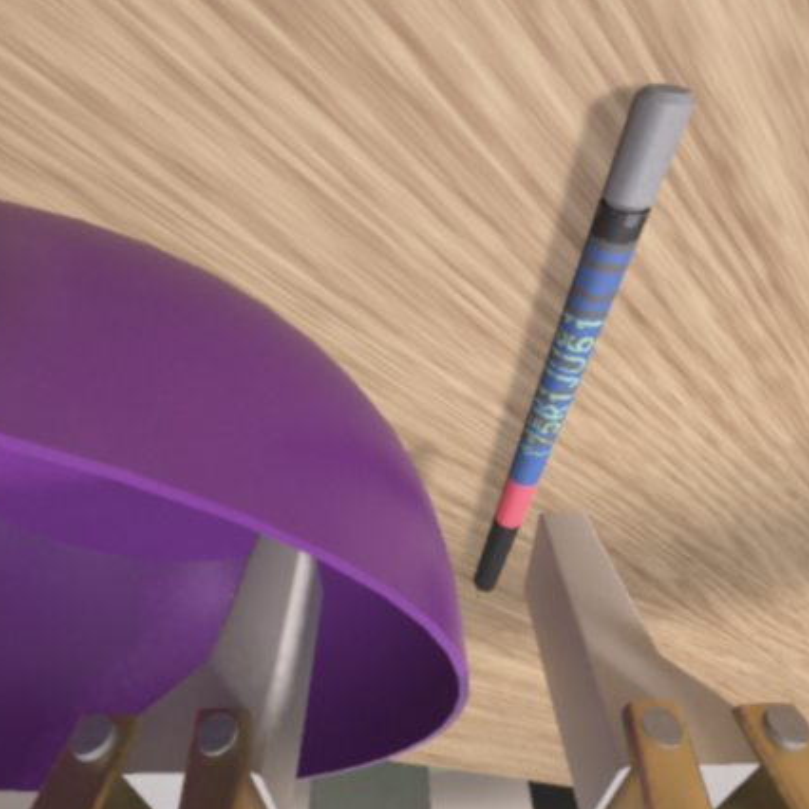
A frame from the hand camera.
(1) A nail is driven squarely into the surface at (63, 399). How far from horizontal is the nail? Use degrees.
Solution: 1
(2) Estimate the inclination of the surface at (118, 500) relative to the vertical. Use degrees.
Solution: 90
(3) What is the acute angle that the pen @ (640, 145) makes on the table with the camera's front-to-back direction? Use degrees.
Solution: 6
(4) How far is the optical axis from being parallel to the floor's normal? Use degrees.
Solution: 43
